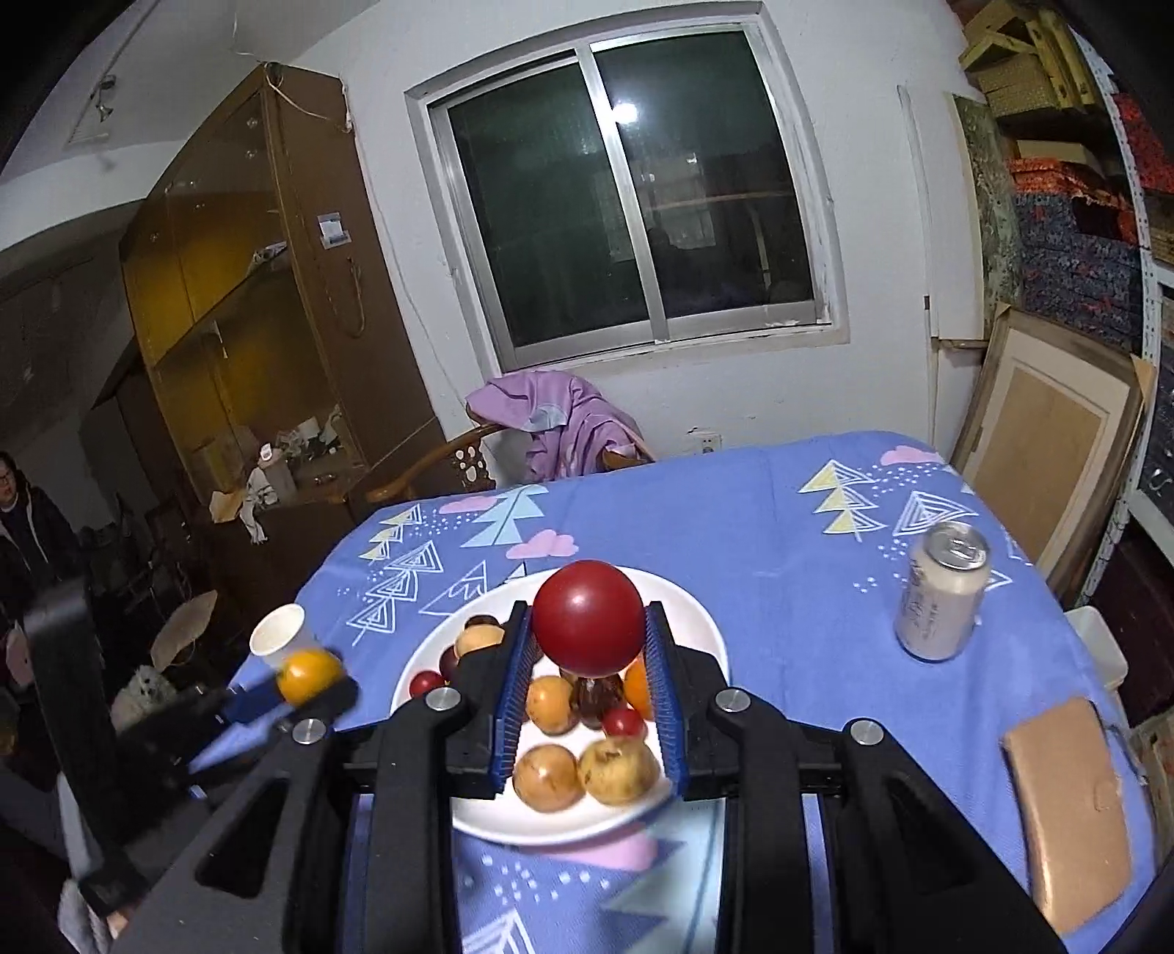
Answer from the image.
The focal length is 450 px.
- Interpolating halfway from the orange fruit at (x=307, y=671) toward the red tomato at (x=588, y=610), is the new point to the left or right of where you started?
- Right.
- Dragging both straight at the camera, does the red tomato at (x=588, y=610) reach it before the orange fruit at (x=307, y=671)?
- Yes.
